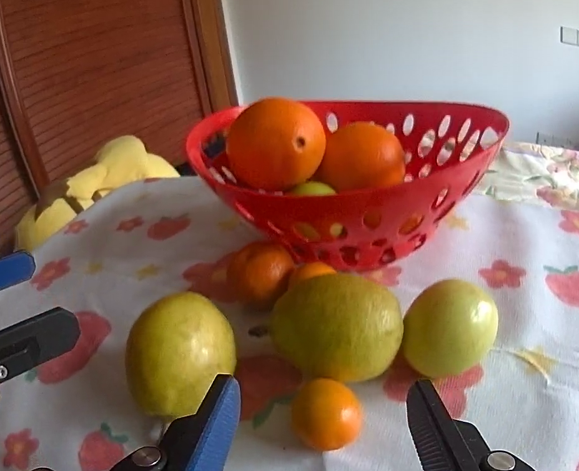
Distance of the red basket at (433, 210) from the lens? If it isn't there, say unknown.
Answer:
21.7 centimeters
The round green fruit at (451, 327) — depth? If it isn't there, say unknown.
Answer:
16.9 centimeters
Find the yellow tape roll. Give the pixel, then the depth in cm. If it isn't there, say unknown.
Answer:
unknown
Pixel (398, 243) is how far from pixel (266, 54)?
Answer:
221.6 centimeters
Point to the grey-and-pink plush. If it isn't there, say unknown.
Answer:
unknown
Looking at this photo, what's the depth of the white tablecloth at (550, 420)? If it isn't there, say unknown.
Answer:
14.6 centimeters
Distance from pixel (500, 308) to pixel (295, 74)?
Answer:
218.1 centimeters
